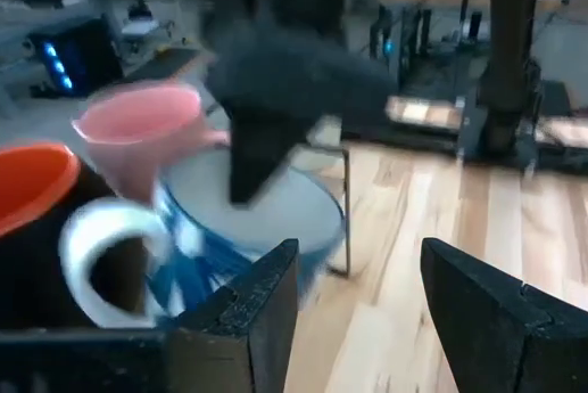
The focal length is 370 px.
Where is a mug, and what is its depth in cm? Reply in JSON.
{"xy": [208, 237], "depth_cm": 14.1}
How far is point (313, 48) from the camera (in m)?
0.12
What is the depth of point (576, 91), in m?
2.45
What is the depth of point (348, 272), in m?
0.48
